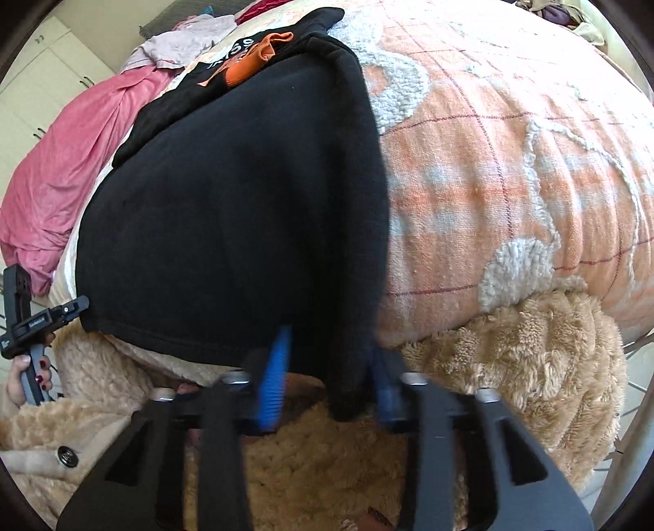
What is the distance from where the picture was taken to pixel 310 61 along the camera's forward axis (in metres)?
0.148

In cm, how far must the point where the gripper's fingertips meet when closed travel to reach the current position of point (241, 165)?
10.9

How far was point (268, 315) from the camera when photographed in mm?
124

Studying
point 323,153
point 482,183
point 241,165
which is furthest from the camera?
point 241,165

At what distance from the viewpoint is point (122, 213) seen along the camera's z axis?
0.181m

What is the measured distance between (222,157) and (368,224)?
108mm

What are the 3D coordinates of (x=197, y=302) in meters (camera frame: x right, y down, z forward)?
(-0.080, 0.022, 0.140)

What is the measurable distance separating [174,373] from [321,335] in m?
0.179

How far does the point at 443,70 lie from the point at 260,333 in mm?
192

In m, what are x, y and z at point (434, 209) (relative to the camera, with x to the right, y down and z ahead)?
(0.047, -0.025, 0.099)

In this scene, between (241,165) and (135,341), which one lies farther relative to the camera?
(135,341)

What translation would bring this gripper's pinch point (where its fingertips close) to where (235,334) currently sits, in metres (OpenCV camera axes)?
(-0.054, 0.003, 0.007)

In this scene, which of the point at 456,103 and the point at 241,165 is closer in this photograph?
the point at 456,103

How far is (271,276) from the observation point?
0.121m

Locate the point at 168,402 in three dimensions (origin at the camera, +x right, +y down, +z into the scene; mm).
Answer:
(-53, 45, 63)

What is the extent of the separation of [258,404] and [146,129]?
366mm

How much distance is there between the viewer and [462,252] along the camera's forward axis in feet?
0.321

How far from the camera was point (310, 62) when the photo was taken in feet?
0.484

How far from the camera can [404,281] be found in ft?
0.347

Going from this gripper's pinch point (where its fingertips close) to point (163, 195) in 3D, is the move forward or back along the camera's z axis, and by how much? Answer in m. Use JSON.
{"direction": "forward", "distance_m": 0.028}

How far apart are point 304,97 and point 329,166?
0.064 meters

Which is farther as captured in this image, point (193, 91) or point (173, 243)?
point (193, 91)

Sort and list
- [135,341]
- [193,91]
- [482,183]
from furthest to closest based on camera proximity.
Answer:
1. [193,91]
2. [135,341]
3. [482,183]

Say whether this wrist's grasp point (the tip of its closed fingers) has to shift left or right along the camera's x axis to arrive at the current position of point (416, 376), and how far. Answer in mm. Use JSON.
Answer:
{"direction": "right", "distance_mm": 30}

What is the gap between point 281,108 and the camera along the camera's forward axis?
0.134 meters

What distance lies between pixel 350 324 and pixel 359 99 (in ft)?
0.362

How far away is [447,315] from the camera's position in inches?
4.27
